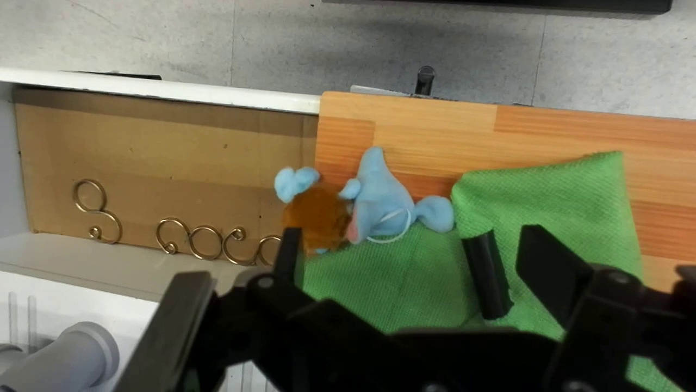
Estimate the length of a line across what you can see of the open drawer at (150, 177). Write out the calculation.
Physical span ~ 16.4 cm
Edges: (138, 296), (160, 81)
Span in the image = sqrt((160 - 138)**2 + (296 - 81)**2) = 216 px
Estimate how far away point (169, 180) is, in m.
0.400
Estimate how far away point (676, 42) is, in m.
0.744
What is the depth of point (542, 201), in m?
0.226
